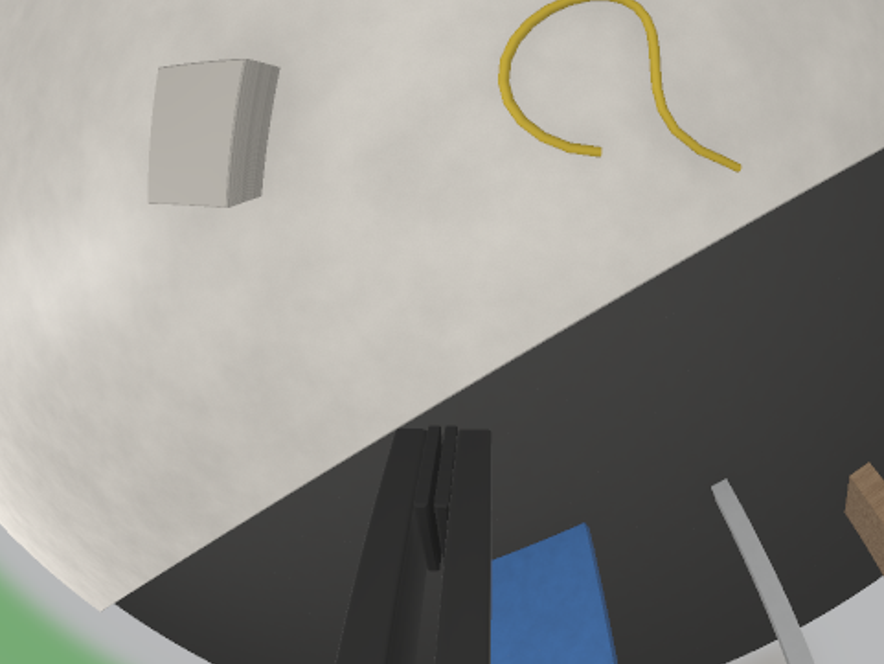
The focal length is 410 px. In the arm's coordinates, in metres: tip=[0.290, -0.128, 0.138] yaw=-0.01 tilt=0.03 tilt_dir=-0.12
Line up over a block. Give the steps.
Block: pixel (210, 133)
Where the gripper would land: (466, 271)
Gap right in the picture ≈ -0.104 m
Gap up in the picture ≈ 0.081 m
Picture right, in the arm's axes = (cos(yaw), sin(yaw)) = (cos(-0.01), sin(-0.01)) = (1.000, -0.010)
Picture up, in the arm's axes = (-sin(yaw), cos(yaw)) = (0.010, 1.000)
Move = gap right * picture right + gap up * picture up = -0.104 * (1.000, -0.010) + 0.081 * (0.010, 1.000) = (-0.103, 0.082) m
Target = tip + move = (0.290, -0.128) + (-0.103, 0.082) = (0.187, -0.046) m
Length of the move = sqrt((-0.103)^2 + 0.082^2) = 0.132 m
Lined up to begin with (within 0.02 m)? 0.132 >= 0.02, so no
